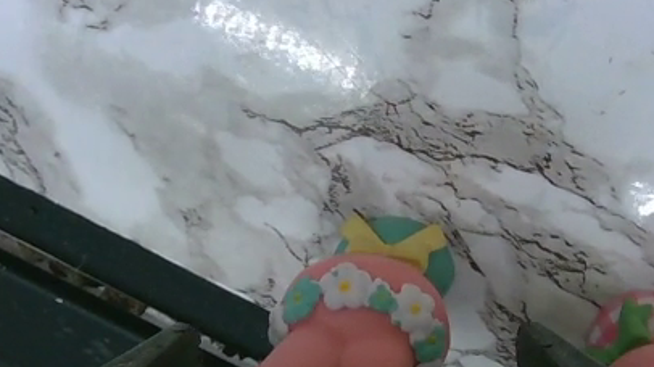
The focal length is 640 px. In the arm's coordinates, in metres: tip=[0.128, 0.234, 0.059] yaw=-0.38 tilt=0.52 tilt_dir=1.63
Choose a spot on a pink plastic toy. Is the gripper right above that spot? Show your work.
Pink plastic toy: at (646, 334)
Going straight down, the gripper lands at: (355, 339)
Gap right in the image ≈ 0.071 m
Gap up in the image ≈ -0.010 m
Image right, in the arm's axes = (cos(yaw), sin(yaw)) = (cos(-0.38), sin(-0.38)) = (0.929, -0.371)
Image up, in the arm's axes = (-sin(yaw), cos(yaw)) = (0.371, 0.929)
Move = gap right * image right + gap up * image up = 0.071 * (0.929, -0.371) + (-0.010) * (0.371, 0.929) = (0.062, -0.036) m
Target = tip + move = (0.128, 0.234) + (0.062, -0.036) = (0.190, 0.198) m
Distance to move = sqrt(0.062^2 + (-0.036)^2) = 0.072 m
Lined up (within 0.02 m)? 0.072 >= 0.02, so no
